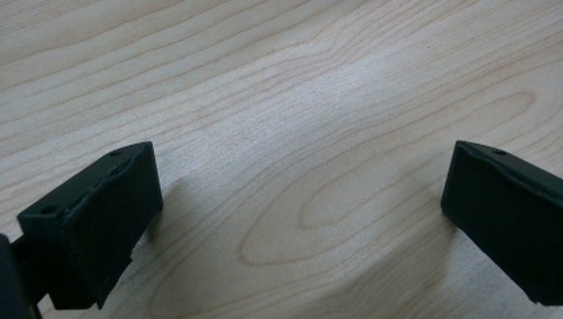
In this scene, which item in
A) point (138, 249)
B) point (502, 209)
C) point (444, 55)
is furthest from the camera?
point (444, 55)

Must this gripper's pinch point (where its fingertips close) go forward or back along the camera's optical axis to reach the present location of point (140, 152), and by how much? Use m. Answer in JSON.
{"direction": "back", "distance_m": 0.032}

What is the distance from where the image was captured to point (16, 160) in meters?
0.116

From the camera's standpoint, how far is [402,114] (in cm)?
12.6

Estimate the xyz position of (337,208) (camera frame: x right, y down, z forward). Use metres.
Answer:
(0.022, 0.019, 0.112)

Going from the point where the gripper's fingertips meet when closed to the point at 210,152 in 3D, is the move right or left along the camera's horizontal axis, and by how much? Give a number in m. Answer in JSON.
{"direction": "left", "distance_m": 0.039}

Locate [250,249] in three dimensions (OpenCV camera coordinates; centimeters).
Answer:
(-1.2, 3.3, 10.6)

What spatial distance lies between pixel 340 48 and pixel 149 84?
0.090 m

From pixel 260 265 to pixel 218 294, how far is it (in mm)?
18

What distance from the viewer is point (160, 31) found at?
139 millimetres

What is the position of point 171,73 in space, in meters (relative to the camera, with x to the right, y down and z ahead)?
(-0.050, -0.039, 0.131)

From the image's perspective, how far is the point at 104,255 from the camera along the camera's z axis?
0.064 meters

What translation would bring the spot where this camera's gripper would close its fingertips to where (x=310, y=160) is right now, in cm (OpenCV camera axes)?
(0.2, -0.2, 0.6)

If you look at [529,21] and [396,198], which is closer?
[396,198]

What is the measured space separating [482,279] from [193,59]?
14.9cm

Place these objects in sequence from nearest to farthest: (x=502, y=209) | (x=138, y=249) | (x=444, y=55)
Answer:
(x=502, y=209) → (x=138, y=249) → (x=444, y=55)

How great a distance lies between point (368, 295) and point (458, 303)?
0.032m

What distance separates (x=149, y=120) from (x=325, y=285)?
97 mm

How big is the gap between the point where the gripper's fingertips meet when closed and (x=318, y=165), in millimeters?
7

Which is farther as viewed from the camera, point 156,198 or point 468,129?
point 468,129

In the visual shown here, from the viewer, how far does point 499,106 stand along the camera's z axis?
12.8cm

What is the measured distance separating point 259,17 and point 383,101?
0.239 feet

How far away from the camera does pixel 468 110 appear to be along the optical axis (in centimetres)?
12.7

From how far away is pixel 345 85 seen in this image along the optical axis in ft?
0.426

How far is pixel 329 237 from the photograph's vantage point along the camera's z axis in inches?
4.25

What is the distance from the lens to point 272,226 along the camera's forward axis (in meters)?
0.109

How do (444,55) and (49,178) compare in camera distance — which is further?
(444,55)
